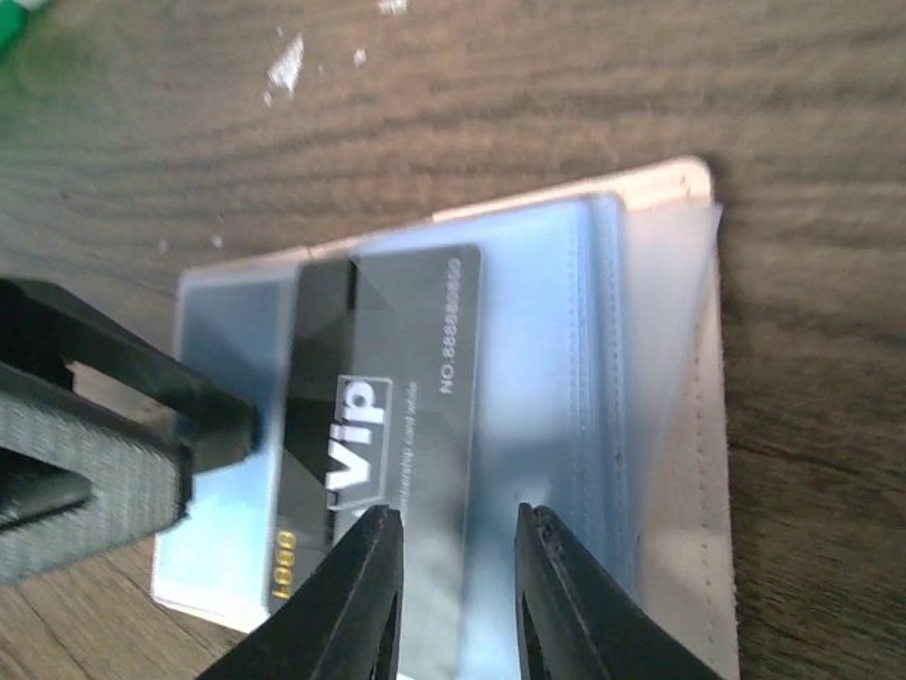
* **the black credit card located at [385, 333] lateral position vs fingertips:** Left by 1.6 centimetres.
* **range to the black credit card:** 12.1 centimetres.
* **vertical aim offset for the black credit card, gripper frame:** Up by 2.2 centimetres.
